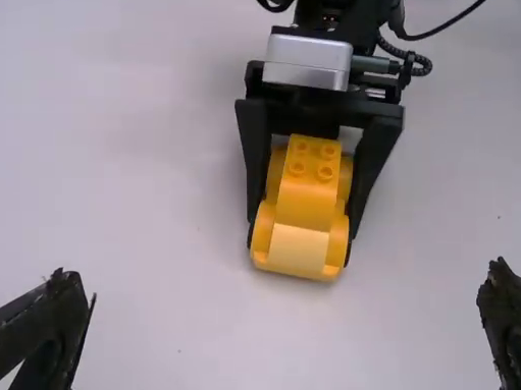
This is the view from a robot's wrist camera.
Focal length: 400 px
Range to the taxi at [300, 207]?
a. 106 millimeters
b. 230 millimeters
b
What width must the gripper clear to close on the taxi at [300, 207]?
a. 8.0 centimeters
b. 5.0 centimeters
b
